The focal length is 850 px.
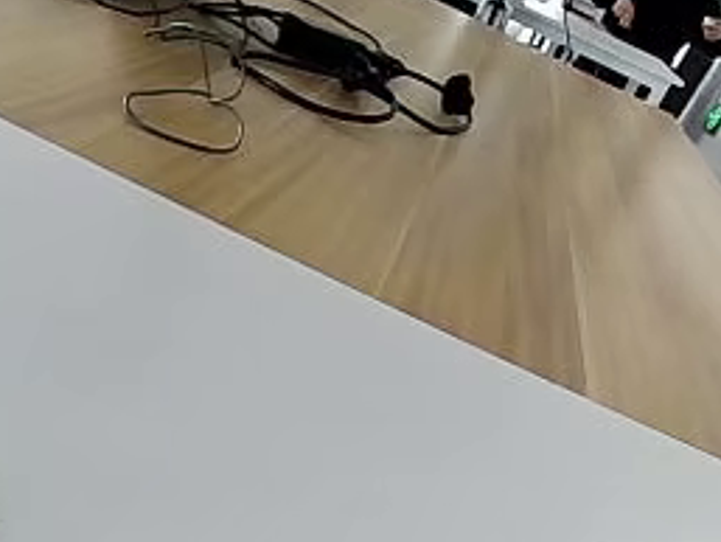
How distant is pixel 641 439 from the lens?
0.42 metres

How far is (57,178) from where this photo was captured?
413 millimetres

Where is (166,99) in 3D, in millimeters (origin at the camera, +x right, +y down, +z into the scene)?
(-131, -110, 615)

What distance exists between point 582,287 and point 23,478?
1.475 feet

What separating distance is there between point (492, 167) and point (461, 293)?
0.29 metres

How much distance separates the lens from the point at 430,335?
0.43 meters

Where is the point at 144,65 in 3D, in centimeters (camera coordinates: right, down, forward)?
(-15.4, -14.0, 65.5)

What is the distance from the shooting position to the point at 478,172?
2.451ft

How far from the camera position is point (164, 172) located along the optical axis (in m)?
0.51

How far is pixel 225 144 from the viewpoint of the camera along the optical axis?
580mm

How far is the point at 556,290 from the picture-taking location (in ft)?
1.91

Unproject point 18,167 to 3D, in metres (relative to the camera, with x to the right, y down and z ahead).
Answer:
(-0.156, -0.046, 0.406)

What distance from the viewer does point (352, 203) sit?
573 millimetres

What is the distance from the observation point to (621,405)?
1.489 feet
